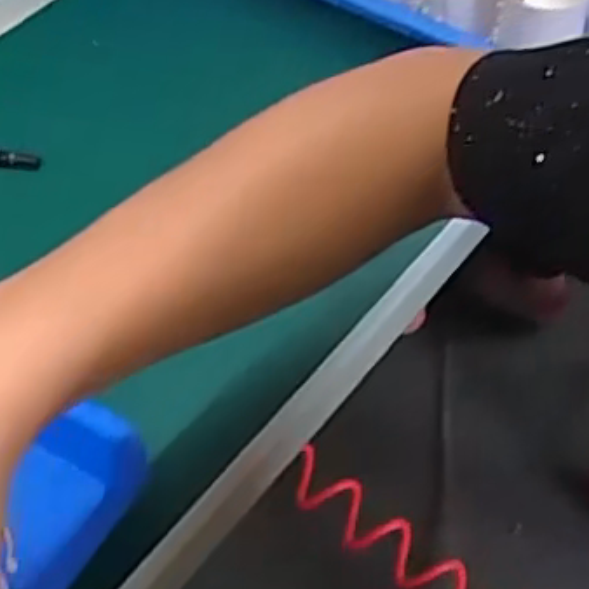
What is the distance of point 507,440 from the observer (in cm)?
120.7

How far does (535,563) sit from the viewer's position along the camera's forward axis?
1.21 meters

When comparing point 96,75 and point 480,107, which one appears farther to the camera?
point 96,75

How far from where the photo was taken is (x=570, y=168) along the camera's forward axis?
35.5 centimetres

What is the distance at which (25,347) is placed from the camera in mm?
327

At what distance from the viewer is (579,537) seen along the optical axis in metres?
1.22

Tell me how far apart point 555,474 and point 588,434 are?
6.1 cm

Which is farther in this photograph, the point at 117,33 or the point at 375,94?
the point at 117,33

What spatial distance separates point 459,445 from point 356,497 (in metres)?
0.15

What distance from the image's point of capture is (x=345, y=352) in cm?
52.5

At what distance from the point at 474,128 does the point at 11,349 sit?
0.611ft

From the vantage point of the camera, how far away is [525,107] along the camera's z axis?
1.226ft

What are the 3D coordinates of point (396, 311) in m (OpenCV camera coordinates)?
(0.055, 0.009, 0.552)

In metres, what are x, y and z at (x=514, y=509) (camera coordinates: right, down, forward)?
(0.257, 0.250, 1.215)

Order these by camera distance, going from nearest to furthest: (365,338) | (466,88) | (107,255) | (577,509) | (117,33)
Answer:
(107,255) → (466,88) → (365,338) → (117,33) → (577,509)

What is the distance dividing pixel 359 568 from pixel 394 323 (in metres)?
0.74

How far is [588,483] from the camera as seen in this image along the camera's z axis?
121.6 centimetres

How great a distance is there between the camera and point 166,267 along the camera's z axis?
352 millimetres

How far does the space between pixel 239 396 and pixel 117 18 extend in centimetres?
30.7

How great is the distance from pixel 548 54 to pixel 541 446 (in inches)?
34.61

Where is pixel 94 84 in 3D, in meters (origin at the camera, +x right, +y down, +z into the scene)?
(-0.139, -0.146, 0.694)

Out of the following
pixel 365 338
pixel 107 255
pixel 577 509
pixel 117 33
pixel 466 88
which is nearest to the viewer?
pixel 107 255

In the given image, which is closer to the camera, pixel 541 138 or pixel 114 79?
pixel 541 138
